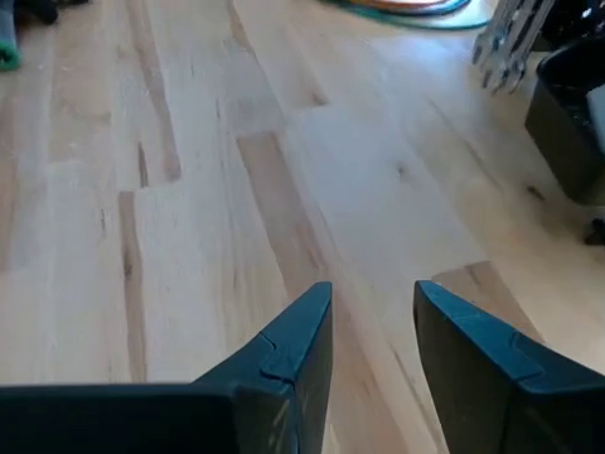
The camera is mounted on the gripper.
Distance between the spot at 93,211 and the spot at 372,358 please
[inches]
Estimated: 7.9 inches.
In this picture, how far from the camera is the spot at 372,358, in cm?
Depth: 21.8 centimeters.
